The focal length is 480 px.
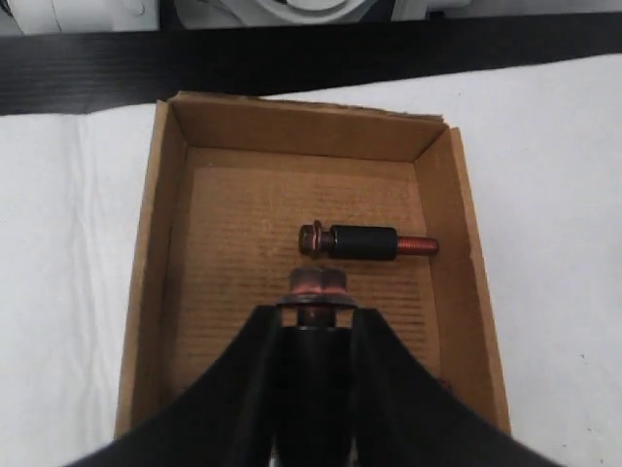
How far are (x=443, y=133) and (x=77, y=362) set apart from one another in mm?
217

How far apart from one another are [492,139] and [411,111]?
0.055 meters

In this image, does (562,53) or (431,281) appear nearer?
(431,281)

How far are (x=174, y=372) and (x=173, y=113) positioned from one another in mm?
128

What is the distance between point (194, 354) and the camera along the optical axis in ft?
0.752

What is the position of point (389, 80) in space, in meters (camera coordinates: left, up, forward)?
(-0.052, 0.089, 0.325)

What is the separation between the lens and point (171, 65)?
0.304 m

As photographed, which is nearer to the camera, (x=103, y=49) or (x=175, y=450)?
(x=175, y=450)

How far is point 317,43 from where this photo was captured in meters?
0.331

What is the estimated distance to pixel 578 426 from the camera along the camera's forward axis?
0.806 feet

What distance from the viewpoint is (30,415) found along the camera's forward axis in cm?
21.2

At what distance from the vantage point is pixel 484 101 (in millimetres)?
327

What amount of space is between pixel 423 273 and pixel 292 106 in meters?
0.116

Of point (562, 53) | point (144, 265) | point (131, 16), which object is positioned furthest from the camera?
point (131, 16)

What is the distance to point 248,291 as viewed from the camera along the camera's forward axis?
9.71 inches

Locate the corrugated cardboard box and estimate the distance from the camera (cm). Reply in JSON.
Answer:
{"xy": [160, 254], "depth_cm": 22.6}

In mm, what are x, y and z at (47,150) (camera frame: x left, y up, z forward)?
(144, 34, 264)

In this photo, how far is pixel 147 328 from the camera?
204mm
